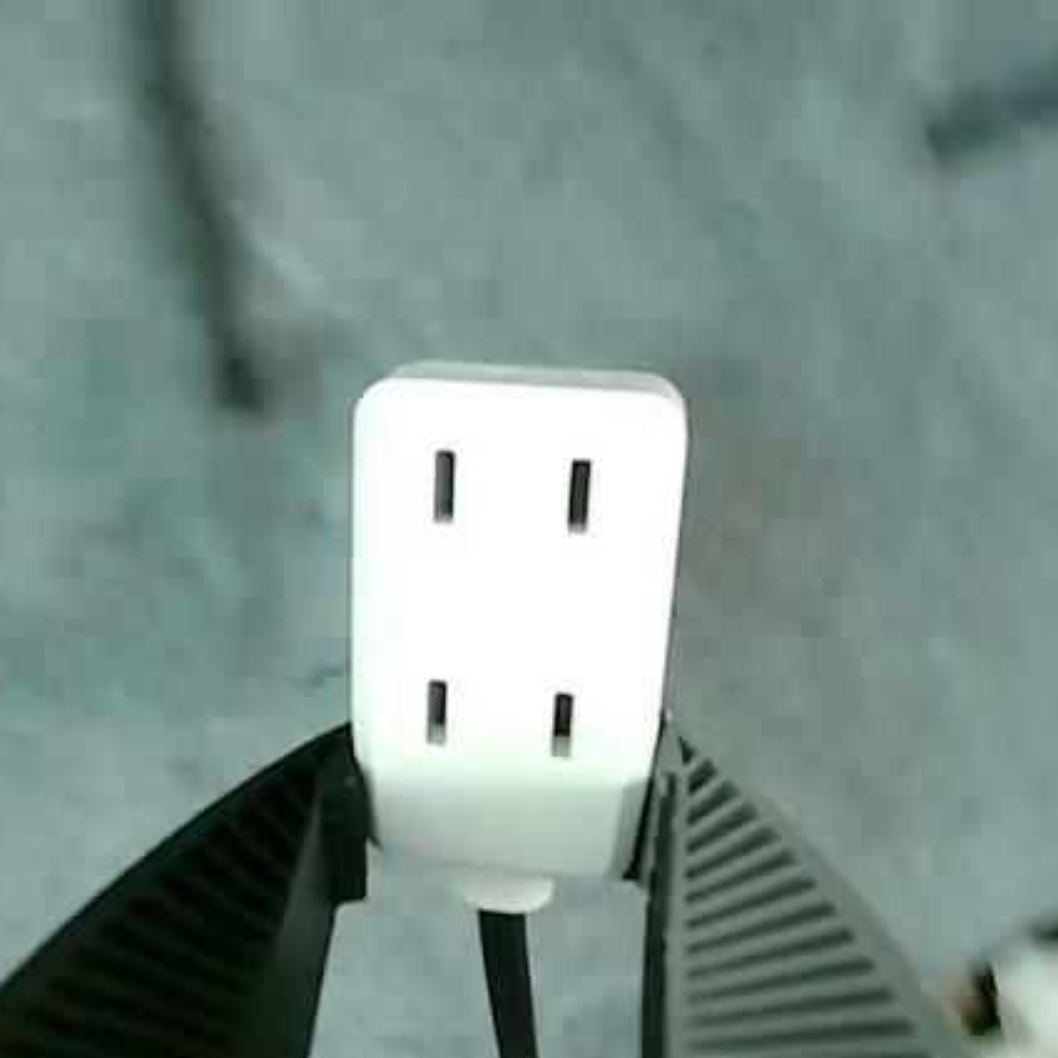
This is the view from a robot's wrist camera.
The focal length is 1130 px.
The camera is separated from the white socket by 0.117 m.
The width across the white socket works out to 0.034 m.
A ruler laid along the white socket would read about 0.056 m.
